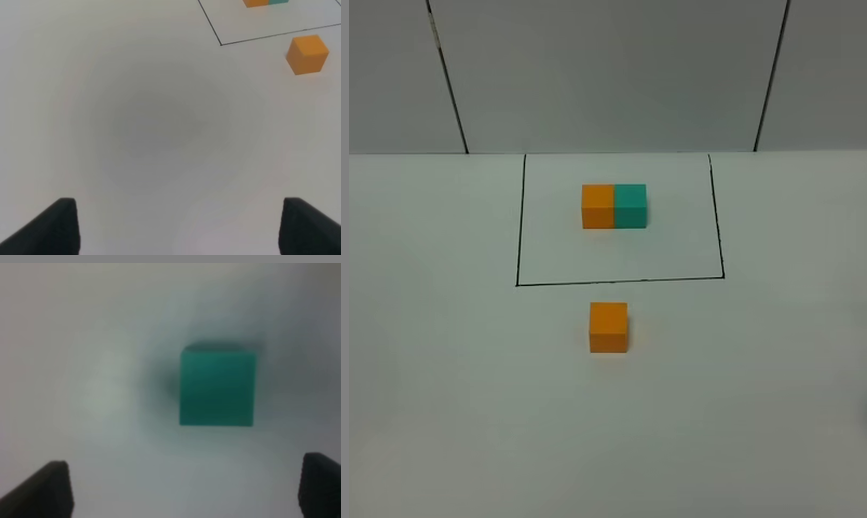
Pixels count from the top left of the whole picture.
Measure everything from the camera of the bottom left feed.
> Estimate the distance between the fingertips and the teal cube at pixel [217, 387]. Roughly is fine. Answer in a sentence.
The teal cube at pixel [217, 387] is located 6 cm from the end effector's fingertips.
